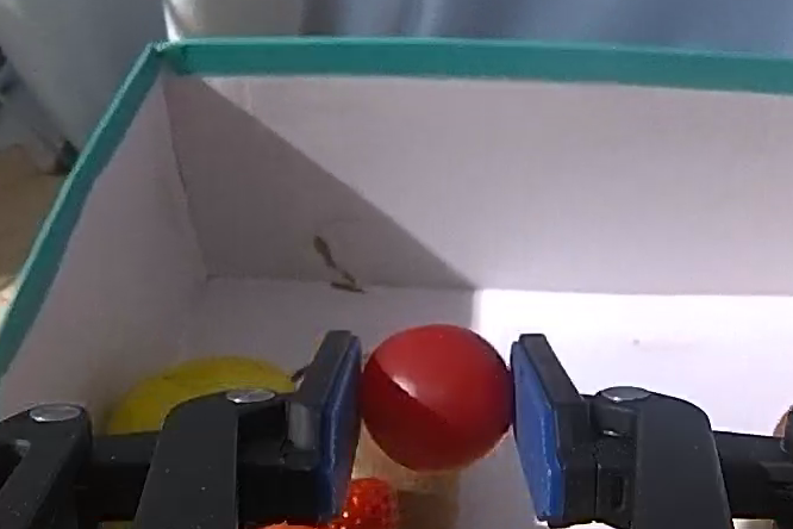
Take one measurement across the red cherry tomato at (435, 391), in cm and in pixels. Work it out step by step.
Physical size ≈ 2.4 cm
Edges: (432, 324), (439, 469)
Apparent size = √((439 - 432)² + (469 - 324)²) = 145 px
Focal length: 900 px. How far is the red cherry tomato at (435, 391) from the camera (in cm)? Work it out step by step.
Distance from the camera = focal length × physical size / apparent size = 900 × 2.4 / 145 = 14.9 cm
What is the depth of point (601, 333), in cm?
31.7
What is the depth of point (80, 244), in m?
0.23
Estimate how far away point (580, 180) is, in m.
0.30
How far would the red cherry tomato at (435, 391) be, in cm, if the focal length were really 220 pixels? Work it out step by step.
Distance from the camera = focal length × physical size / apparent size = 220 × 2.4 / 145 = 3.6 cm
